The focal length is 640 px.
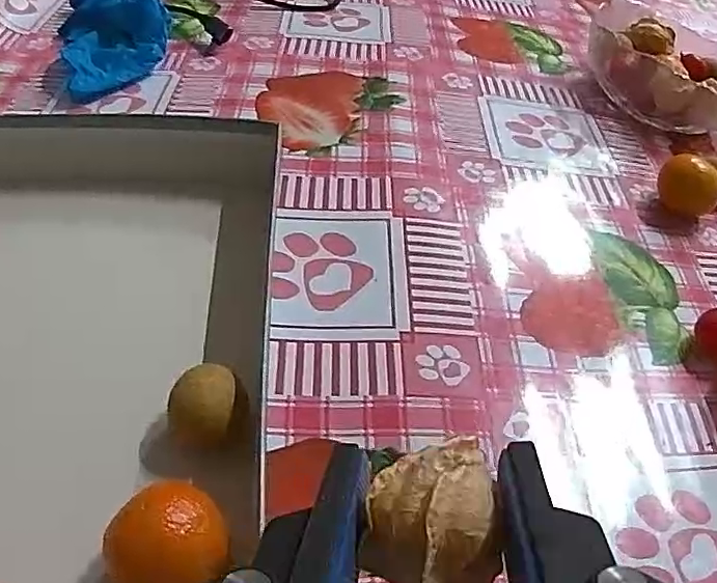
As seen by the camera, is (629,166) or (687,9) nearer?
(629,166)

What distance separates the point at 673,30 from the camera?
1.328 ft

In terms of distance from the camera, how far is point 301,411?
8.47 inches

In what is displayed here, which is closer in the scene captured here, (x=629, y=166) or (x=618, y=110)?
(x=629, y=166)

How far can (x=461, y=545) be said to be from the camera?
0.314 ft

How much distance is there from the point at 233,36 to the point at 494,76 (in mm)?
172

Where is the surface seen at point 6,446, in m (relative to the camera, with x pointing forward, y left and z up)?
(0.187, 0.119, -0.051)

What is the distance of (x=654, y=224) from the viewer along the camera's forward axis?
0.304 m

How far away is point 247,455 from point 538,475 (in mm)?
117

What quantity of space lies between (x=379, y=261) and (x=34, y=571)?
0.177 m

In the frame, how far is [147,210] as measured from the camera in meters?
0.269

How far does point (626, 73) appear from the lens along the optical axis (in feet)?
1.161

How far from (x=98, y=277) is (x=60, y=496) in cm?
9.3

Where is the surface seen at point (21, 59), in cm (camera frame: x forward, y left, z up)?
(36.0, 22.6, 15.2)

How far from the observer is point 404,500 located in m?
0.100

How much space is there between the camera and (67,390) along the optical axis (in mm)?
205

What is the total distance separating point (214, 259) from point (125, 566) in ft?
0.450

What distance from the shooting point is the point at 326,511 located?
0.307ft

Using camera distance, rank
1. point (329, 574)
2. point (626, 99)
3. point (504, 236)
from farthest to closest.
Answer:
point (626, 99) > point (504, 236) > point (329, 574)

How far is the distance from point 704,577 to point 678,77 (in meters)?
0.285

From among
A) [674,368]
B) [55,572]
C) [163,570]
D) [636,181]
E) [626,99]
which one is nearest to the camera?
[163,570]

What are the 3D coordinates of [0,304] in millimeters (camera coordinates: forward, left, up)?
(226, 144, -4)

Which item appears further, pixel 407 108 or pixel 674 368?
pixel 407 108
